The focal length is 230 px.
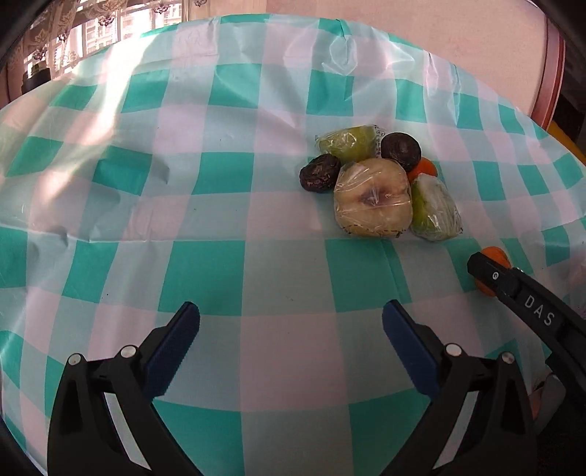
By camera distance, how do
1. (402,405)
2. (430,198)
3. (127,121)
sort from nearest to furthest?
(402,405), (430,198), (127,121)

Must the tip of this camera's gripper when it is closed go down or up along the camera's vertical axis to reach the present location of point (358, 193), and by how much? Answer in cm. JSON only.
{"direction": "up", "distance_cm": 6.9}

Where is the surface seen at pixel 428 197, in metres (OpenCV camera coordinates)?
(0.107, -0.034, 0.151)

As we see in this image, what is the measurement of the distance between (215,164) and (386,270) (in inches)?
7.23

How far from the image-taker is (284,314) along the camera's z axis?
0.418ft

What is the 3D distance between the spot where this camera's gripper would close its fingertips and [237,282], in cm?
3.6

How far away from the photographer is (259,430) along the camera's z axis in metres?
0.084

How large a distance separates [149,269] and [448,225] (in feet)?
0.753

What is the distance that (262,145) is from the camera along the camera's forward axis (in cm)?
22.1

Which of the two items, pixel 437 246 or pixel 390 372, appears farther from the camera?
pixel 437 246

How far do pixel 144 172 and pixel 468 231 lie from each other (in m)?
0.335

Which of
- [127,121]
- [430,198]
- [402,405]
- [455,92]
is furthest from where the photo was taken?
[455,92]

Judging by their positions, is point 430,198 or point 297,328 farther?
point 430,198

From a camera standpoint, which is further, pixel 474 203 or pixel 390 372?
pixel 474 203

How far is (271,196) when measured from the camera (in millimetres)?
191

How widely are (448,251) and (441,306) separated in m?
0.058

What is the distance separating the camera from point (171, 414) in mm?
82

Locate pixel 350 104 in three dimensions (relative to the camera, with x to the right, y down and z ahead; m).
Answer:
(0.069, -0.160, 0.224)

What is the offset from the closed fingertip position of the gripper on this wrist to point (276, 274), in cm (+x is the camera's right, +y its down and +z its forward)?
(-1.0, -1.3, 1.3)

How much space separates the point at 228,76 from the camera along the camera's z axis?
0.193 m

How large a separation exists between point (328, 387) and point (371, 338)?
0.128 ft

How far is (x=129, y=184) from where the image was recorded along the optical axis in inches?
6.70

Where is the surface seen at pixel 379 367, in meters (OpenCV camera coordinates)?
(0.050, 0.072, 0.108)

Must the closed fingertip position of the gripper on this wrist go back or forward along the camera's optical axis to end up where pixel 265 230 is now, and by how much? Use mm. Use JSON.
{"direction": "forward", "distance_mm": 37}

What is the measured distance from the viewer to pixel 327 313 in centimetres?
12.9

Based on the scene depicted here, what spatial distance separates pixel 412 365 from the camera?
72 millimetres

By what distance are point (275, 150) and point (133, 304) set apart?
7.65 inches
